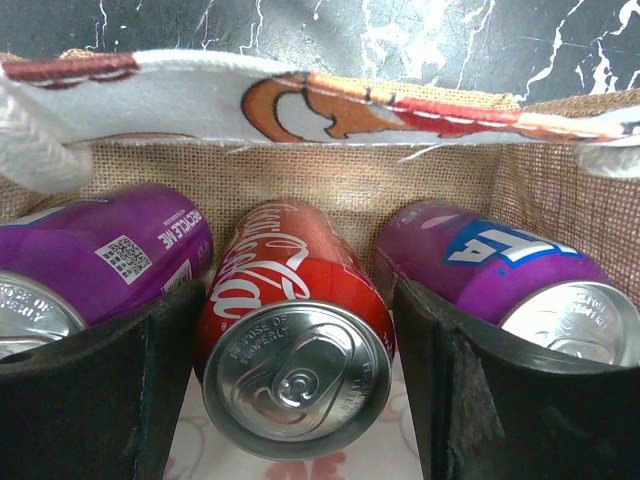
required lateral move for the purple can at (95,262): left
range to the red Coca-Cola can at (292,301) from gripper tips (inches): 1.8
